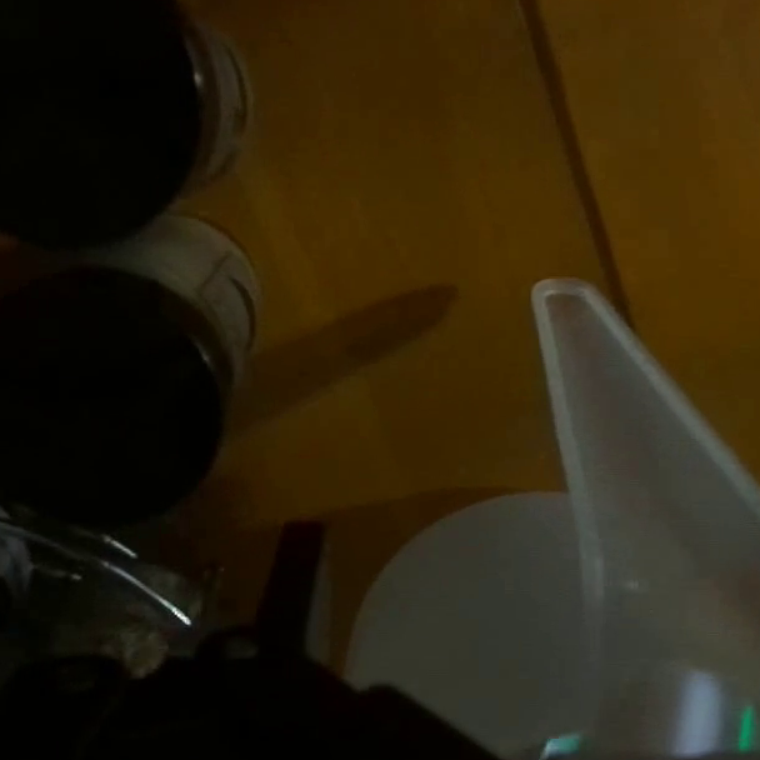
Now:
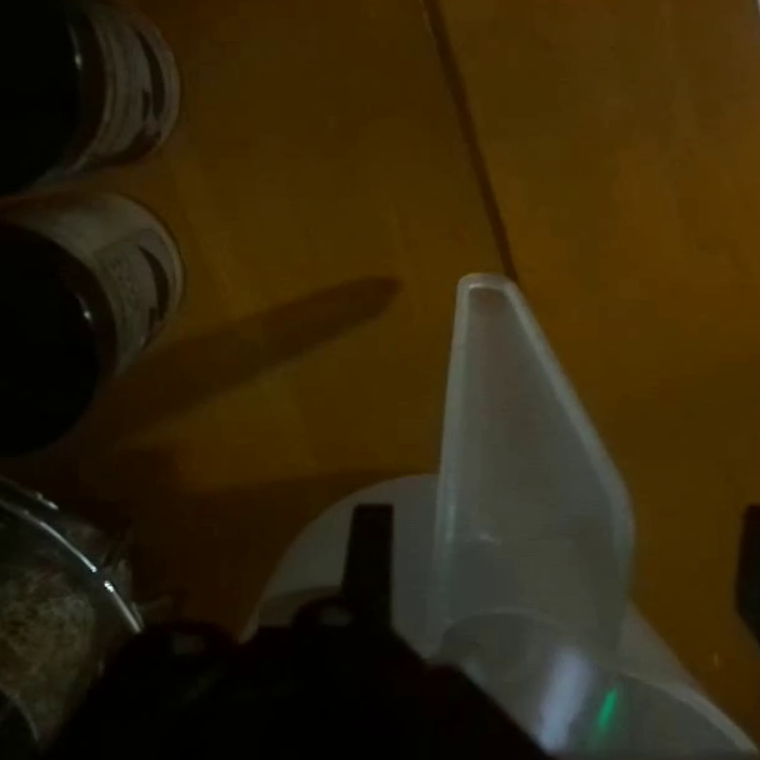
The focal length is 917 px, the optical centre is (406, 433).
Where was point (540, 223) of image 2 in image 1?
[641, 221]
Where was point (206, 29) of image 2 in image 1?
[277, 30]
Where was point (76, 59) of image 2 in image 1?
[196, 78]
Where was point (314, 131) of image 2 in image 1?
[397, 136]
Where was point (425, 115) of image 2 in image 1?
[516, 112]
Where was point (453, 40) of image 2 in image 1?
[545, 28]
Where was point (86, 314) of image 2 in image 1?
[206, 360]
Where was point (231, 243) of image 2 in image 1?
[310, 261]
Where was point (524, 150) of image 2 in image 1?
[623, 144]
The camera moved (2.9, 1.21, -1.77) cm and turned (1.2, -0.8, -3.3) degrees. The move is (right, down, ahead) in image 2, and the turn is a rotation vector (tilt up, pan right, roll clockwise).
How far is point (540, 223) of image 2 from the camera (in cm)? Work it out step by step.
In image 1: (641, 221)
Lens distortion: small
Without the rotation = (641, 221) rotated by (-1.2, 0.8, 3.3) degrees = (665, 255)
Parallax in x = 665 - 540 = 125 px
Pixels from centre = 665 - 406 = 259 px
Depth = (focal length * move right - pixels from centre * move ahead) / parallax = (917 * 2.9 - 259 * (-1.77)) / 125 = (2659.3 - (-458.43)) / 125 = 3117.73 / 125 = 24.9 cm
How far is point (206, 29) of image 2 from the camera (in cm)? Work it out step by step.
In image 1: (277, 30)
Lens distortion: small
Without the rotation = (277, 30) rotated by (-1.2, 0.8, 3.3) degrees = (314, 47)
Parallax in x = 314 - 206 = 108 px
Pixels from centre = 314 - 406 = -92 px
Depth = (focal length * move right - pixels from centre * move ahead) / parallax = (917 * 2.9 - (-92) * (-1.77)) / 108 = (2659.3 - 162.84) / 108 = 2496.46 / 108 = 23.1 cm
